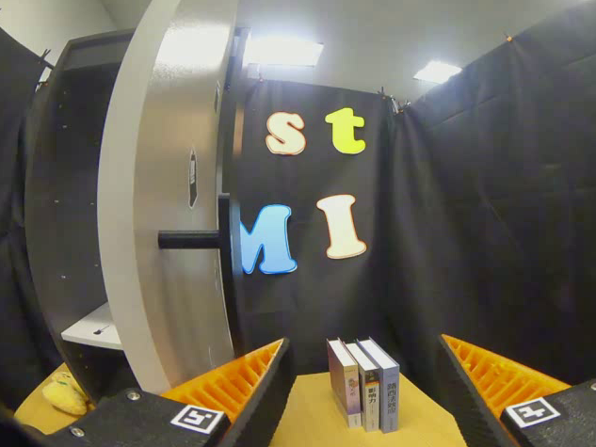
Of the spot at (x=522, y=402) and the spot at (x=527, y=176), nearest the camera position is the spot at (x=522, y=402).
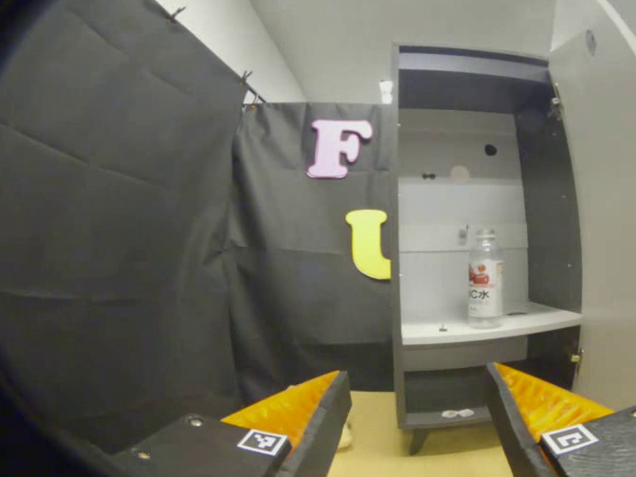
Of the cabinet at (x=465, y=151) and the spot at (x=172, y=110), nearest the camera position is the cabinet at (x=465, y=151).
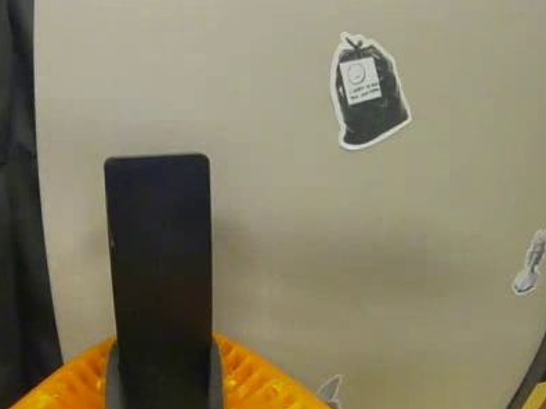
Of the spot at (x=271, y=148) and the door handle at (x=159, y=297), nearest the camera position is the door handle at (x=159, y=297).
